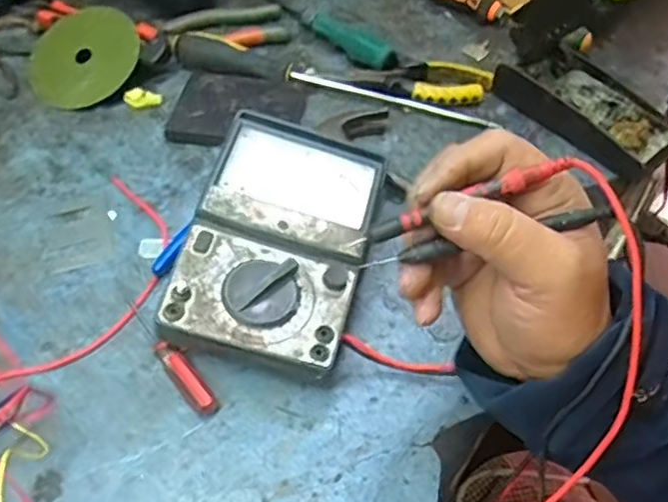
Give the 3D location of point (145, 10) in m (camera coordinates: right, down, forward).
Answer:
(-0.192, -0.245, 0.674)

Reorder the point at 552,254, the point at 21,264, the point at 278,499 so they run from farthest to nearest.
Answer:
the point at 21,264 > the point at 278,499 > the point at 552,254

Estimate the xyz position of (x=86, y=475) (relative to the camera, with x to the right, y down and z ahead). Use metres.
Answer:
(-0.141, 0.128, 0.382)

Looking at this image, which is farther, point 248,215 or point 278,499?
point 248,215

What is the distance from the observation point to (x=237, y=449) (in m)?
0.391

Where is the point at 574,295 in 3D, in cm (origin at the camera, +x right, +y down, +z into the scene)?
(10.6, 1.9, 27.8)

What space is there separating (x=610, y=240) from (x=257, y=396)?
331 millimetres

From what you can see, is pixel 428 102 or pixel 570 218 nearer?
pixel 570 218

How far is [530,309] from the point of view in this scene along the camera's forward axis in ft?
0.939

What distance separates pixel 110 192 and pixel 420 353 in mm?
269

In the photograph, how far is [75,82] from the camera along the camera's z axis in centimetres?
58.4

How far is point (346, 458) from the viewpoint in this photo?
38.7 centimetres

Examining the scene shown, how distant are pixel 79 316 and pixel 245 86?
9.56 inches

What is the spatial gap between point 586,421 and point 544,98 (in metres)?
0.340

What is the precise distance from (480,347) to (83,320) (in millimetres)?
265

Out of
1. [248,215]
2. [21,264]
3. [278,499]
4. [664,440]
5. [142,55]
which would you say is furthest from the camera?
[142,55]

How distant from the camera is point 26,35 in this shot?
2.073 feet

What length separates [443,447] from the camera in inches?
15.35

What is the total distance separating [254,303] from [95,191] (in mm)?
200

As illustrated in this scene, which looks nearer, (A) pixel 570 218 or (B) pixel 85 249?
(A) pixel 570 218

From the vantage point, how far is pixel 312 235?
42.3cm

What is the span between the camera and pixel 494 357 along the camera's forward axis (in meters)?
0.334

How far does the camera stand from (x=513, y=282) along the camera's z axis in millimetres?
284
